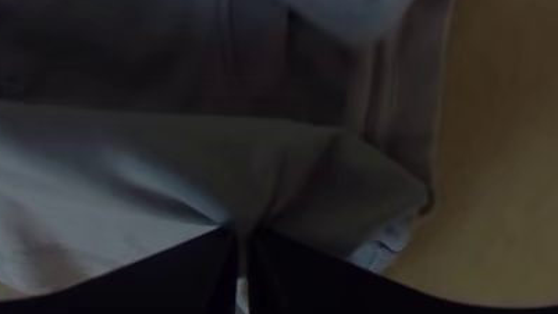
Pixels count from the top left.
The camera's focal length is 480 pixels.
[request] Where along the depth axis is the spot at [24, 47], counting from the camera?
[reply] 5.6 in
[request] Could you estimate how far the spot at [24, 61] is from the camera?
[reply] 5.7 in
[request] Distance of the spot at [471, 10] from the lens?
[reply] 6.7 in
[request] Along the camera's optical axis, how much farther is the spot at [544, 88] than the spot at [102, 84]?
[reply] 1.4 in
[request] Say how far the spot at [102, 84] is from the spot at [249, 13].
[reply] 2.1 in
